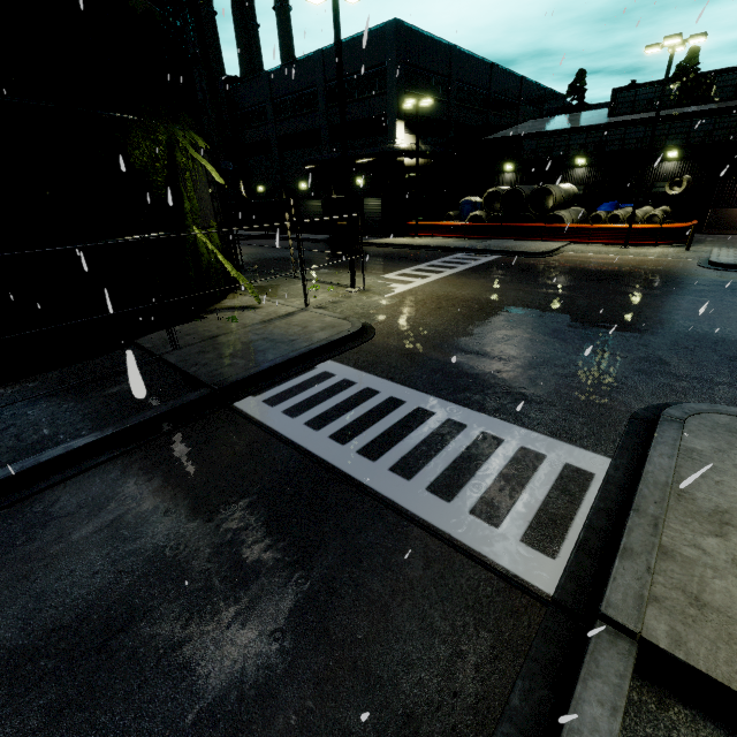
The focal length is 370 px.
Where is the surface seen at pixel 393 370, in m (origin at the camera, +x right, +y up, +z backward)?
(0.61, -0.04, -9.09)

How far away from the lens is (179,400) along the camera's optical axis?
763 cm

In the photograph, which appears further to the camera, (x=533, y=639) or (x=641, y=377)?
(x=641, y=377)

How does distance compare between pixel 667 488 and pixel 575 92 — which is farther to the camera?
pixel 575 92

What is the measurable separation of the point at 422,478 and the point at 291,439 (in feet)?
8.16

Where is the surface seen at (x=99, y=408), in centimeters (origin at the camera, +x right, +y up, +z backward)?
(-581, -86, -796)

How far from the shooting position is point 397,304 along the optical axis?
14297mm

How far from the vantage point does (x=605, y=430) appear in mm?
6531

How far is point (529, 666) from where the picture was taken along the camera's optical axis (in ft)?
10.9

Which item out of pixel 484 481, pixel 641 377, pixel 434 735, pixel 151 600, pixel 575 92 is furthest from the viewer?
pixel 575 92

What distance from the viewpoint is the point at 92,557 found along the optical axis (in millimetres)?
4645

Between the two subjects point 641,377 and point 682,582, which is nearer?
point 682,582

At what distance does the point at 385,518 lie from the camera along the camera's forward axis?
4988 millimetres

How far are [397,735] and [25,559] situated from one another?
4.91 meters

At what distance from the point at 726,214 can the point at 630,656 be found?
3686 centimetres

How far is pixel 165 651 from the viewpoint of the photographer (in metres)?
3.64

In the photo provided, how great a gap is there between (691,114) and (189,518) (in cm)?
3732

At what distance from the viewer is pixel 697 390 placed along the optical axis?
7.58 m

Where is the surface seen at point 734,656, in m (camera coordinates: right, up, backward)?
(3.13, -2.47, -3.16)

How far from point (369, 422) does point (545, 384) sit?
13.4 feet

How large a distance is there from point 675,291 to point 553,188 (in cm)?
1566

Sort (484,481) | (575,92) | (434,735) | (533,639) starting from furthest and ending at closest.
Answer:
(575,92)
(484,481)
(533,639)
(434,735)

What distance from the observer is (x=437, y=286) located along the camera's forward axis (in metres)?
16.7
